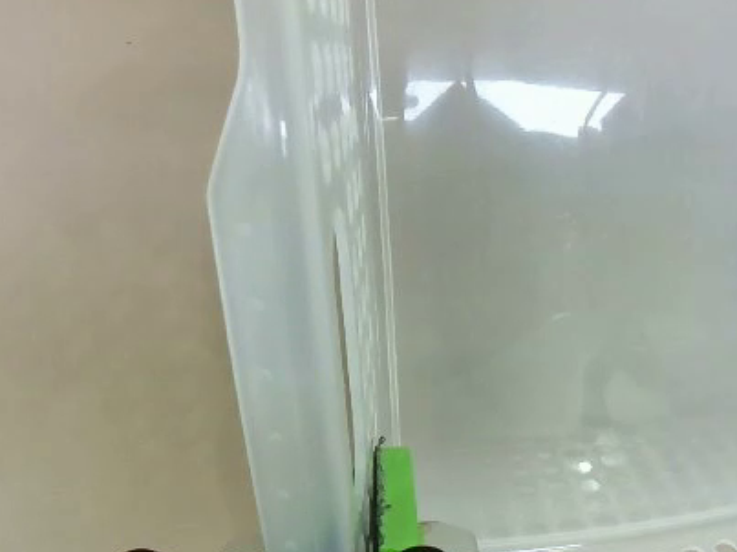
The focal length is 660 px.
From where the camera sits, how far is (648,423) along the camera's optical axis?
0.198 m

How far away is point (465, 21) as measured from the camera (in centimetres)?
16.2

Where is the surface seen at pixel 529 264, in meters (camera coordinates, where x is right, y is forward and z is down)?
(0.045, 0.183, -0.003)

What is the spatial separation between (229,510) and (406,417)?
0.215 ft

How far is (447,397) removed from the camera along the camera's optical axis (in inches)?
7.78

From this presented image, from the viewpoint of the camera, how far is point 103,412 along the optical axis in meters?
0.194

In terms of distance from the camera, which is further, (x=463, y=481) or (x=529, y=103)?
(x=463, y=481)

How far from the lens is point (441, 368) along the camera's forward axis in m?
0.194

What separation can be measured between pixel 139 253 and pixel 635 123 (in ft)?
0.464

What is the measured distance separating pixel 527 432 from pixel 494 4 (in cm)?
12.7

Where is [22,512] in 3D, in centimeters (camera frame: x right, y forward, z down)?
(-12.8, 21.2, 8.8)

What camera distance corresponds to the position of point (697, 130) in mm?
169

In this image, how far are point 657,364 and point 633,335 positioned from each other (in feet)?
0.047

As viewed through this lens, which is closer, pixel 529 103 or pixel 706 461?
pixel 529 103

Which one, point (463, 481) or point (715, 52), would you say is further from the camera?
point (463, 481)

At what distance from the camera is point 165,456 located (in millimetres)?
198

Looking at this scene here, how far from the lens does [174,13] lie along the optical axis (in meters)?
0.154

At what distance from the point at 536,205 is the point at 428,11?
0.060 m

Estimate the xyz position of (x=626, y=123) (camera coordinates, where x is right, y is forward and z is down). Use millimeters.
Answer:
(71, 170, -42)

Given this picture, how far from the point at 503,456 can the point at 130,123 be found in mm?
150

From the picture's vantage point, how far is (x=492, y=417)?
20.0 cm
